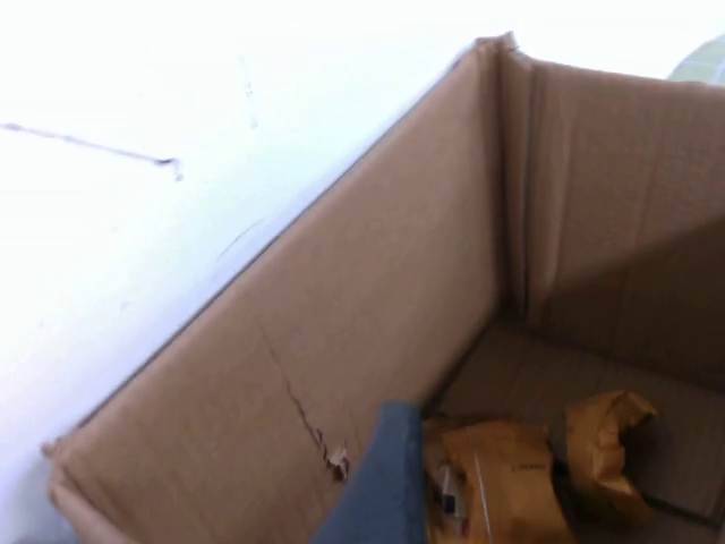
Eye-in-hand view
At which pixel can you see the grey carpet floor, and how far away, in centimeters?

no grey carpet floor in this image

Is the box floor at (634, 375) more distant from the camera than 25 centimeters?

yes

